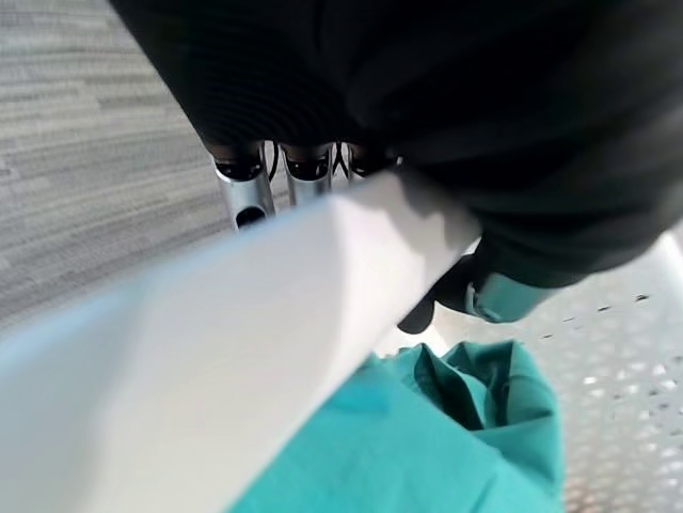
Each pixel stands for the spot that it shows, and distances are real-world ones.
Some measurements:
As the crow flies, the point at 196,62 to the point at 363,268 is 5.0 centimeters.
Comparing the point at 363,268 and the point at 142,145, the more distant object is the point at 142,145.
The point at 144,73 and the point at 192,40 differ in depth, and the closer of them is the point at 192,40.
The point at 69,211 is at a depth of 57.3 centimeters.
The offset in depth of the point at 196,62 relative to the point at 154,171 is -60.2 centimeters.
